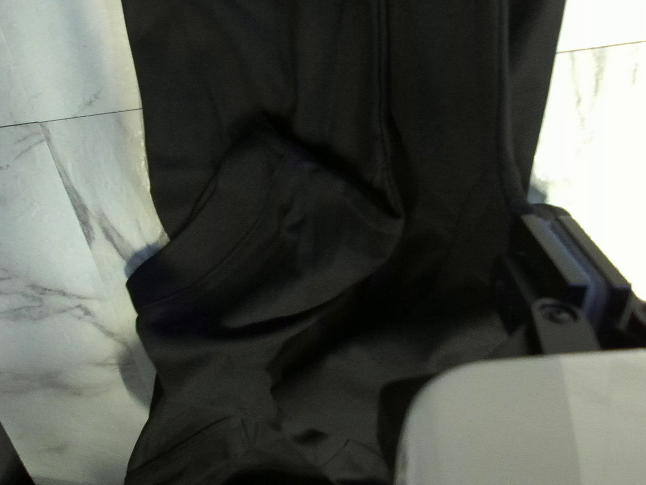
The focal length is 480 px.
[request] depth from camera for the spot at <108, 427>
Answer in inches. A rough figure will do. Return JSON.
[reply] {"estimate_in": 15}
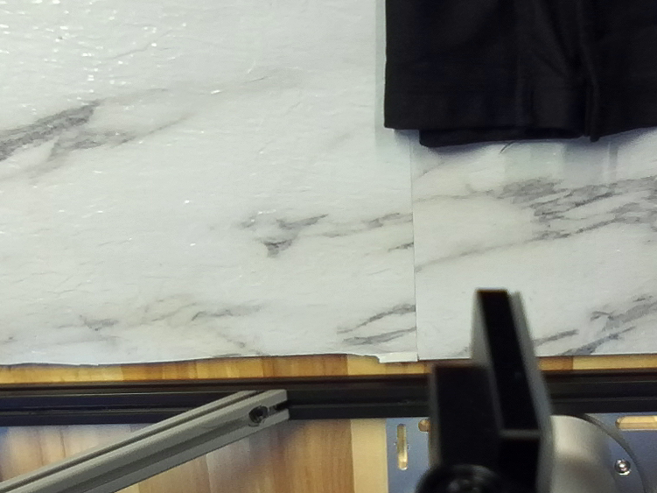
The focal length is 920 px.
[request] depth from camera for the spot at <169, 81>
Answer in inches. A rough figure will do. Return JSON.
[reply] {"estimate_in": 20}
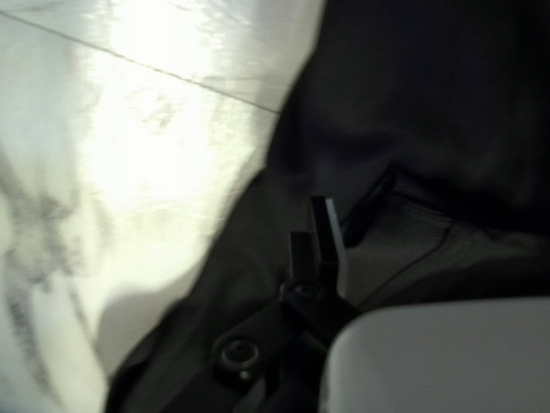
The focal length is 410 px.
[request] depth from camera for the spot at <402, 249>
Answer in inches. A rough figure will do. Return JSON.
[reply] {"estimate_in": 7}
